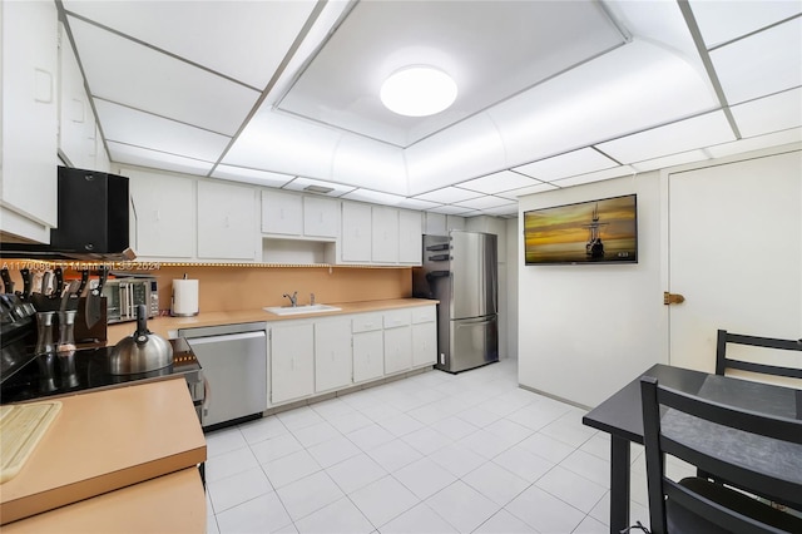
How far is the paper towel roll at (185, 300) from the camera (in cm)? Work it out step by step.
Endpoints: (185, 278), (185, 316)
Actual span ≈ 34.8 cm
Apparent span = 316 - 278 = 38 px
Focal length ≈ 320 px
Depth = focal length * actual span / apparent span = 320 * 34.8 / 38 = 293.1 cm
